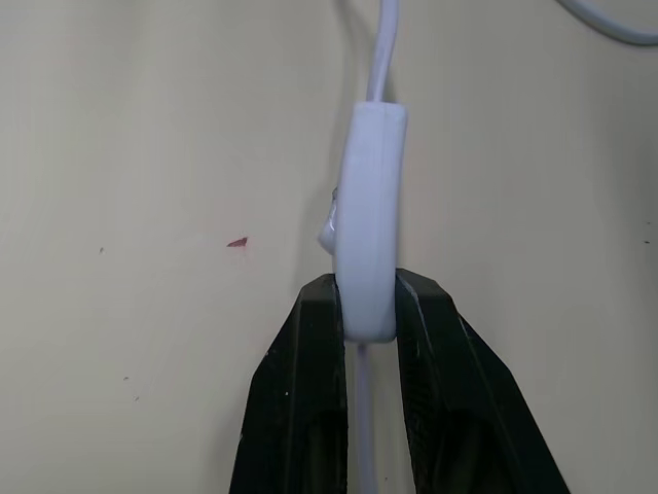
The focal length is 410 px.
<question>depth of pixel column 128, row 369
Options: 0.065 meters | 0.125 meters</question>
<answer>0.125 meters</answer>
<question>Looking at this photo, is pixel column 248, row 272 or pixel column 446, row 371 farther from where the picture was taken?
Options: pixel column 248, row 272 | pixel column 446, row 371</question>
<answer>pixel column 248, row 272</answer>
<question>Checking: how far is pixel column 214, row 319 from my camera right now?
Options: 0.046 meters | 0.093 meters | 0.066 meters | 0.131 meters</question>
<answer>0.131 meters</answer>
